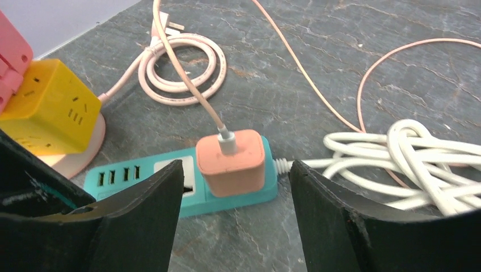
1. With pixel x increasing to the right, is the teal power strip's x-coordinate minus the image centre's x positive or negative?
Negative.
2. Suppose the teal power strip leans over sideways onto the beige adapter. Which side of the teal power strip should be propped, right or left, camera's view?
Right.
